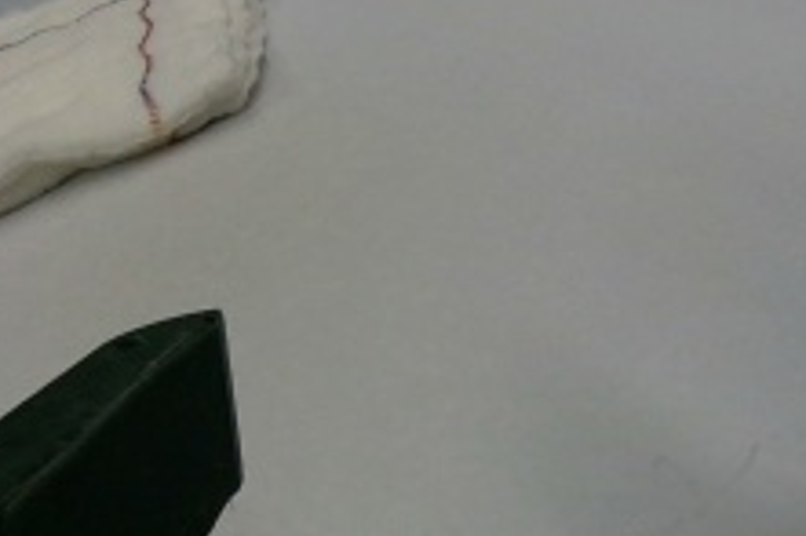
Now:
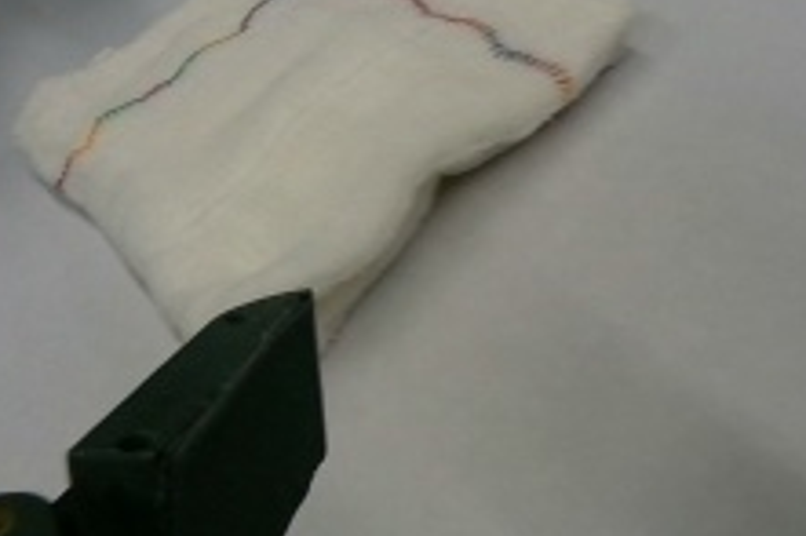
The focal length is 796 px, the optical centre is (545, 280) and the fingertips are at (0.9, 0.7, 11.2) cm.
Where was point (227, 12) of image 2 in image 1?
[34, 26]
